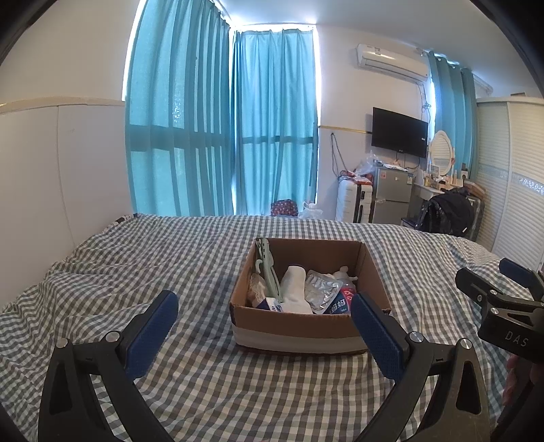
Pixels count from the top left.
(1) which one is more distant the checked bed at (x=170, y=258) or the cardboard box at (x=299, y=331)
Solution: checked bed
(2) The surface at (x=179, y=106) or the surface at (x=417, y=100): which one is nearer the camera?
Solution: surface at (x=179, y=106)
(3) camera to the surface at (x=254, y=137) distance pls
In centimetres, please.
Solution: 215.1
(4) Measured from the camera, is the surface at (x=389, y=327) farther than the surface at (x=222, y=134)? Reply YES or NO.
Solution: NO
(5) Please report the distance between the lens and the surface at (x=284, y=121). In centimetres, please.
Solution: 206.9
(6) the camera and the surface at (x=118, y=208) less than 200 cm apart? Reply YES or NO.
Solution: YES
